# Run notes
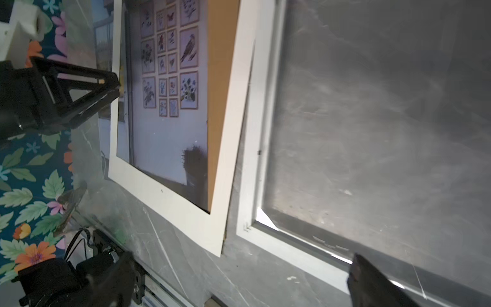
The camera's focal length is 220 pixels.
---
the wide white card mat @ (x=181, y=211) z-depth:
32.9 centimetres.
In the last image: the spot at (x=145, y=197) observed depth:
38.0 centimetres.
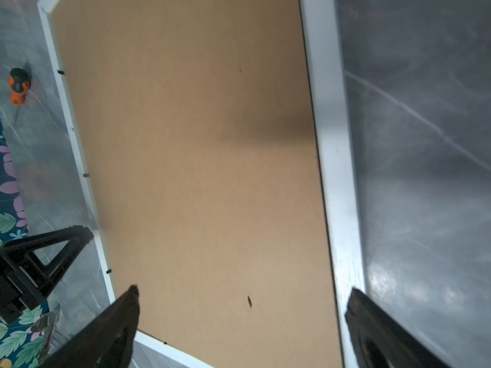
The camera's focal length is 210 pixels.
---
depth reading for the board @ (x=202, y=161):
19.0 centimetres.
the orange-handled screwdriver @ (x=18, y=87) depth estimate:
36.2 centimetres.
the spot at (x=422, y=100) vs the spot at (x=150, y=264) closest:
The spot at (x=422, y=100).
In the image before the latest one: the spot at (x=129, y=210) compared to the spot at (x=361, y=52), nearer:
The spot at (x=361, y=52).
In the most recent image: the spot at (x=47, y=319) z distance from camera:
53.5 centimetres.
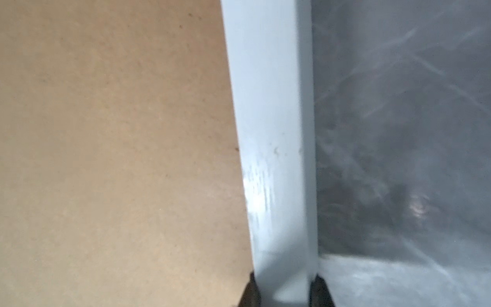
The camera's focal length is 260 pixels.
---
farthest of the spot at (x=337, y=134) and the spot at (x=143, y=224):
The spot at (x=143, y=224).
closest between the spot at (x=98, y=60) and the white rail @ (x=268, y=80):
The white rail @ (x=268, y=80).
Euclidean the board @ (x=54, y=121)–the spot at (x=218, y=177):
7.4 centimetres.
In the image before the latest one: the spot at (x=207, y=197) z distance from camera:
19.6 centimetres.
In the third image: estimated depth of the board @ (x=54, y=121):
12.1 centimetres.
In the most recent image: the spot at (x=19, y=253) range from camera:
16.5 centimetres.
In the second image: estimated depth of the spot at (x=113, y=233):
29.6 centimetres.
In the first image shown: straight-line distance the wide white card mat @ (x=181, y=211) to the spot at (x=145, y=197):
9.4 centimetres.
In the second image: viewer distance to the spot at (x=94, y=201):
31.1 centimetres.
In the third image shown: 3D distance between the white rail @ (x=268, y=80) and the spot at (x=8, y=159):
13.9 centimetres.
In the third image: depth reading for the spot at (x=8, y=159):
13.9 centimetres.
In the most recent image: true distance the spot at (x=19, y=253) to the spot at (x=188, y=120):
13.7 centimetres.
